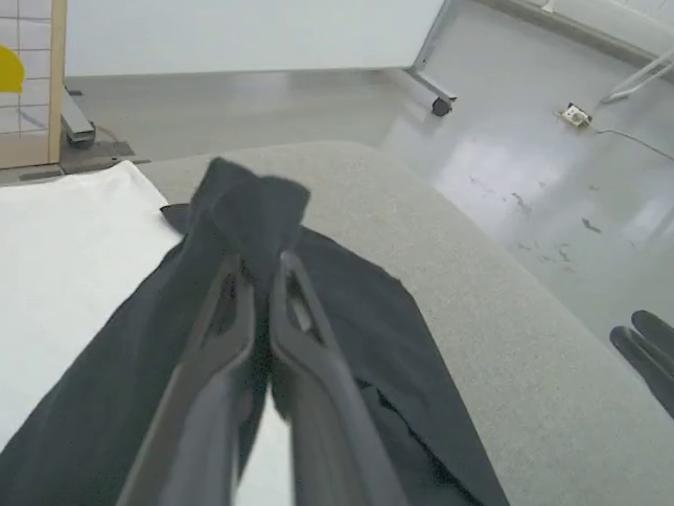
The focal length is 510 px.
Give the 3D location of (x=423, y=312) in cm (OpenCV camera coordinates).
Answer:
(6.7, 4.7, 43.3)

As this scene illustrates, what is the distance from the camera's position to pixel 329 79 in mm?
1496

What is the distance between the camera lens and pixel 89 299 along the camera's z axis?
0.972ft

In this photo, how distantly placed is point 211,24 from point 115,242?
85.0 cm

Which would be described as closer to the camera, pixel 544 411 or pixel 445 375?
pixel 445 375

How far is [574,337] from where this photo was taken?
50.9 centimetres

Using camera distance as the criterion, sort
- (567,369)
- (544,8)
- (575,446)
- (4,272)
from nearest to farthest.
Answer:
1. (4,272)
2. (575,446)
3. (567,369)
4. (544,8)

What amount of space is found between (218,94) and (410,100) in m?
0.640

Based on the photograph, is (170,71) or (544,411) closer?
(544,411)

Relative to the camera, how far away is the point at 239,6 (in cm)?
105.3

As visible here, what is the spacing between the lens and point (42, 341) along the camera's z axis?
26.5 centimetres

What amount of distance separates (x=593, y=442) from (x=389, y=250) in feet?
0.683

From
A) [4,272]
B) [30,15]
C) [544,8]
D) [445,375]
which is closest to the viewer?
[4,272]

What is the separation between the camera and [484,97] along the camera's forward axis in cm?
185.2

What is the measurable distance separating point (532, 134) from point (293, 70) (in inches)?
33.83

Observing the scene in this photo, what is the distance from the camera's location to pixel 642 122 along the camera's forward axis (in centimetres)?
226.7

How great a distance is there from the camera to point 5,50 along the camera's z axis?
0.650m

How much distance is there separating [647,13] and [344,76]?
2196 mm

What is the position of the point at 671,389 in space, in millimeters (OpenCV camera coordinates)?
(141, 58, 248)

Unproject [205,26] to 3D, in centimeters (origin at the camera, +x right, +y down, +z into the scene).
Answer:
(-27.2, -47.3, 103.1)

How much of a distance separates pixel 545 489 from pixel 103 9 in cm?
95.5

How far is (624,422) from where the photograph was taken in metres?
0.451

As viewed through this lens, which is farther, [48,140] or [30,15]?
[48,140]
